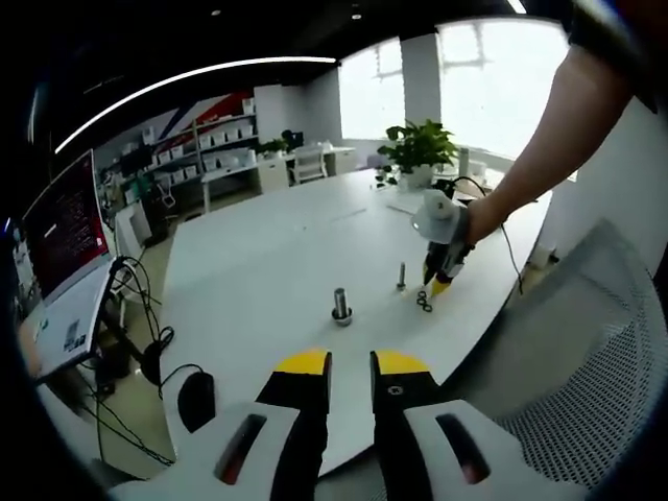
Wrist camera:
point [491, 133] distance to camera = 207.6 cm.
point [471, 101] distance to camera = 207.4 cm.
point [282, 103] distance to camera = 429.3 cm.
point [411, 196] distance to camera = 92.4 cm.
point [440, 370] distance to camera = 27.7 cm.
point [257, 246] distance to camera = 62.6 cm.
